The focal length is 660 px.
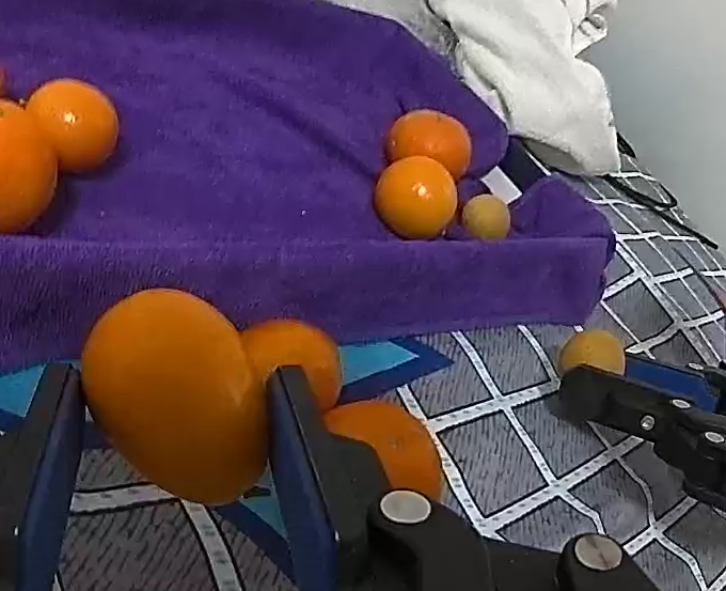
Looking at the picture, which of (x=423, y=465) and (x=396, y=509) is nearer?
(x=396, y=509)

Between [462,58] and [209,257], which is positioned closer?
[209,257]

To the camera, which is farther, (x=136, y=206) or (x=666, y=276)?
(x=666, y=276)

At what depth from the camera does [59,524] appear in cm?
8.4

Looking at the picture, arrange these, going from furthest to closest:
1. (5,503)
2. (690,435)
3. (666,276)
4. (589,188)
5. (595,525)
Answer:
(589,188), (666,276), (595,525), (690,435), (5,503)

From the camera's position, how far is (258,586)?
0.145 metres

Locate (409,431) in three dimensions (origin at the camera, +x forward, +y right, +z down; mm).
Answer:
(167, 13, 34)

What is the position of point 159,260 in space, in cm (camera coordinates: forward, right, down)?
(15.2, -4.9, -0.8)

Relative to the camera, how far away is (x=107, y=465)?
0.145 metres

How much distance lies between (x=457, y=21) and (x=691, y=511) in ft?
1.216

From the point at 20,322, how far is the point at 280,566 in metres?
0.086

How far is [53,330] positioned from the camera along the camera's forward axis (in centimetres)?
14.4

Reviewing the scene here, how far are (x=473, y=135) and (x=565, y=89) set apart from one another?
0.113 metres

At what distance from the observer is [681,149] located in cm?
64.7

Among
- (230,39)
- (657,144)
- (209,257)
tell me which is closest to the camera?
(209,257)

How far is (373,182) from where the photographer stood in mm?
296

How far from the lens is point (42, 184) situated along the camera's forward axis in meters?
0.161

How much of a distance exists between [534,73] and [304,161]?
22.4 centimetres

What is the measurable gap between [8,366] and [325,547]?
0.102 meters

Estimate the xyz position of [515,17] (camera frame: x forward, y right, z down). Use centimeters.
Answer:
(43.7, 11.9, -19.1)

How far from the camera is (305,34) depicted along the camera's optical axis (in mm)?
354

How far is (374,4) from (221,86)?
221mm

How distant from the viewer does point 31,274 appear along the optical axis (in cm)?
13.1
